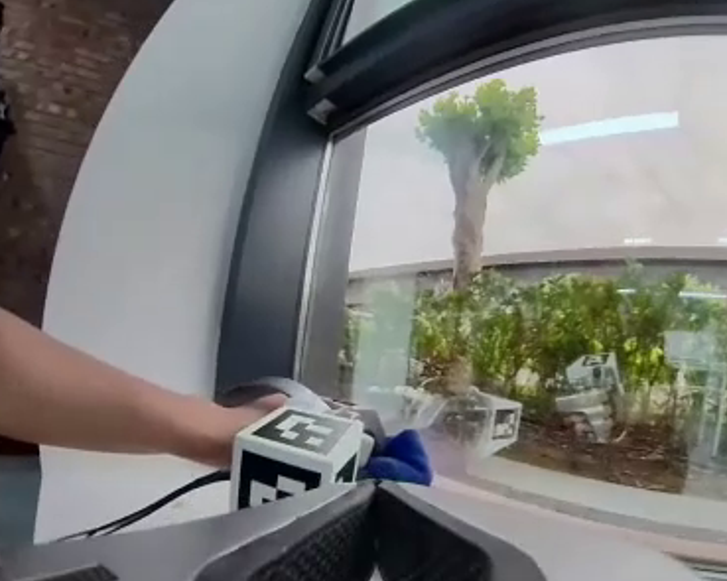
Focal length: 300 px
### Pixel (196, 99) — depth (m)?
0.436m.

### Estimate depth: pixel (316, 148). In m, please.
0.541m.

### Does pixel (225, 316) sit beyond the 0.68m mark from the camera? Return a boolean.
False

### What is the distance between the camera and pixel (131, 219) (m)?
0.371m.

